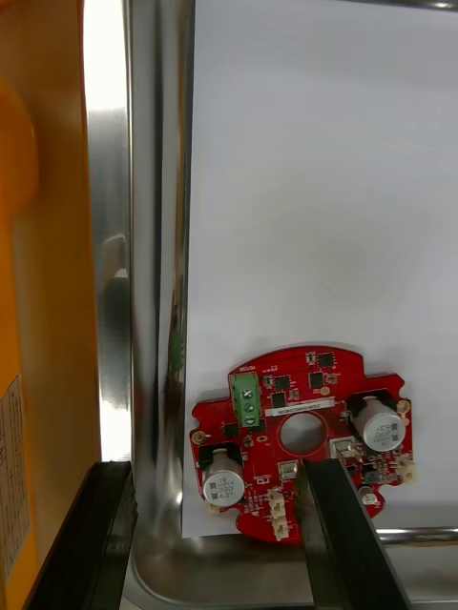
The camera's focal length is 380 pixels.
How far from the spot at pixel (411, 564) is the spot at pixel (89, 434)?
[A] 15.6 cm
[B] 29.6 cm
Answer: A
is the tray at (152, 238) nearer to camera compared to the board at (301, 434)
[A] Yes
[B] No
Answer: A
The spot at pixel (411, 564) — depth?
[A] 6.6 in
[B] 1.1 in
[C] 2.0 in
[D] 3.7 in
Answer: A
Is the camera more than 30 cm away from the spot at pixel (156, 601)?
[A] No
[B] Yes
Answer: A
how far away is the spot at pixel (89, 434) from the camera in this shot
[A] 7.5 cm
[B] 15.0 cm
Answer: B
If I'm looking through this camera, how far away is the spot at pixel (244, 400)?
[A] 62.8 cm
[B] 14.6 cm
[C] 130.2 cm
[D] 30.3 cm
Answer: B
